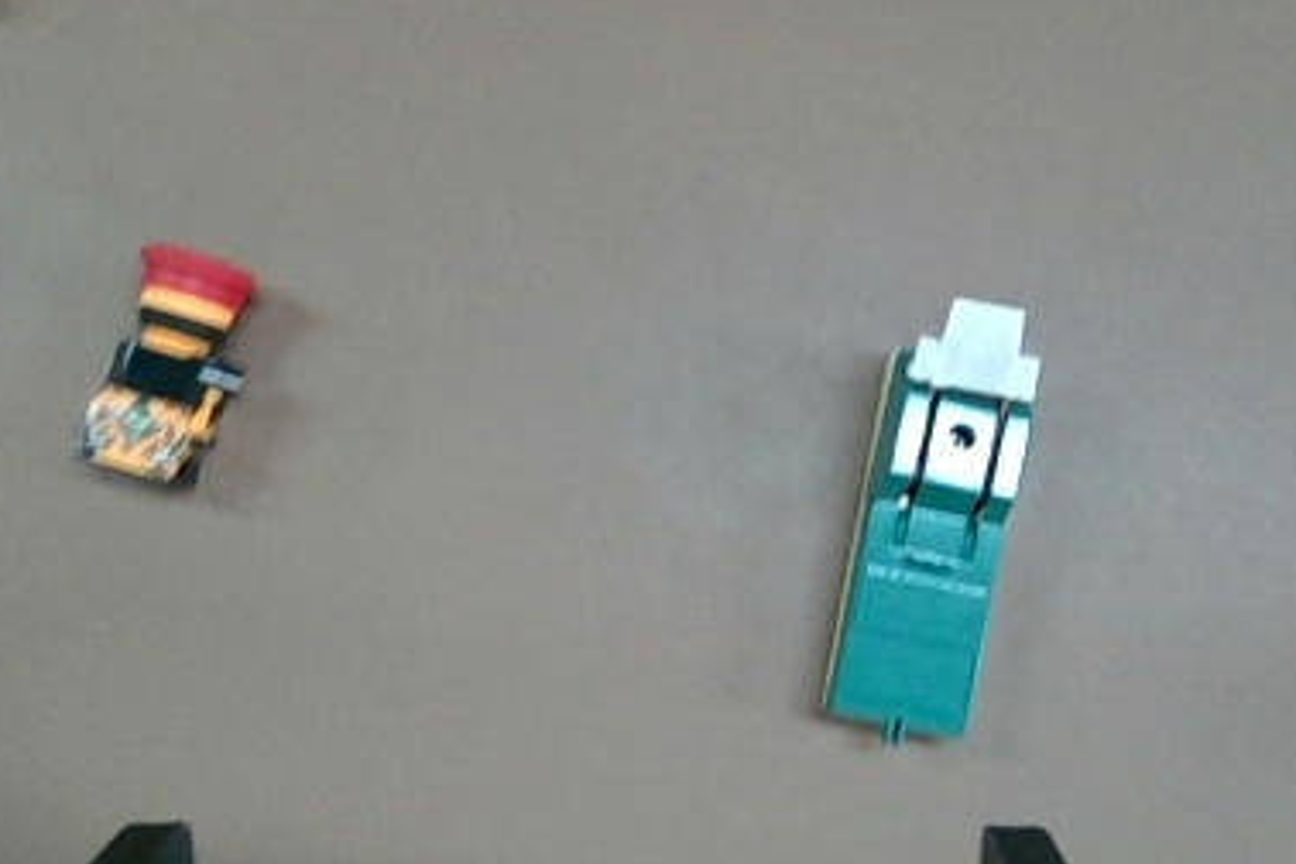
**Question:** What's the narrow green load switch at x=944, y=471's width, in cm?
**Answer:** In reality, the narrow green load switch at x=944, y=471 is 4.5 cm wide.

